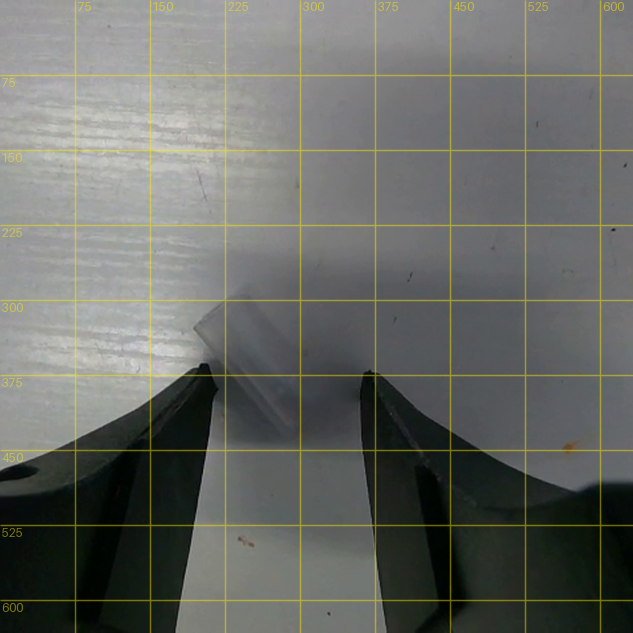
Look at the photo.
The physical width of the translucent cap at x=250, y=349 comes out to 2.0 cm.
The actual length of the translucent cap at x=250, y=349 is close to 3.9 cm.
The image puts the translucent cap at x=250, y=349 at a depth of 15.0 cm.
